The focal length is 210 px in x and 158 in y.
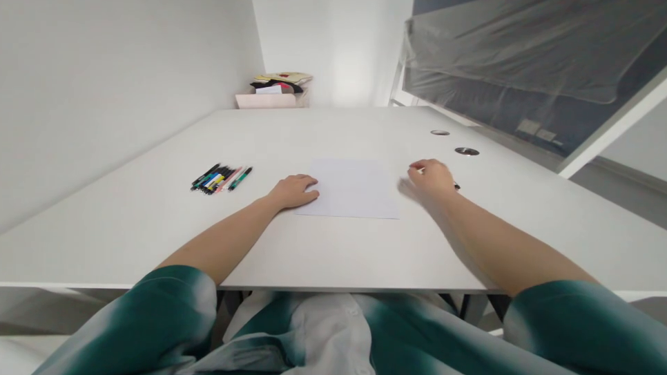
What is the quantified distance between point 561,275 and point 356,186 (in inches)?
14.03

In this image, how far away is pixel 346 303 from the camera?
0.33 m

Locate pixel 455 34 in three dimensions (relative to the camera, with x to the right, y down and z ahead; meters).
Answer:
(0.566, -0.952, 1.026)

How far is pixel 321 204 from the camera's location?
18.45 inches

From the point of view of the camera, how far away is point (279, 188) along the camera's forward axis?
449mm

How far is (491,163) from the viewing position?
0.68 metres

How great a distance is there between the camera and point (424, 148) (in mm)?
764

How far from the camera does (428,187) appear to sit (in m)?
0.45

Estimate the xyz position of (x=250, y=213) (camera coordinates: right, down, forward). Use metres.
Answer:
(-0.145, 0.058, 0.362)

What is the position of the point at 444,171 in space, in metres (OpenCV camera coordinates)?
(0.227, -0.044, 0.466)

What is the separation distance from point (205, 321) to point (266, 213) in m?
0.21

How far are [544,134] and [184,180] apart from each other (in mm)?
1157

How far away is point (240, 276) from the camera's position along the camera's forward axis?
42.3cm

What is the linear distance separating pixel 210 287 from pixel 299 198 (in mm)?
246

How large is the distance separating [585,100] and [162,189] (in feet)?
3.71

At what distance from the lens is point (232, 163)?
0.64m

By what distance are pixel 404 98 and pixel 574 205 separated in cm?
181.2

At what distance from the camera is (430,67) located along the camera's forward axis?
1279mm
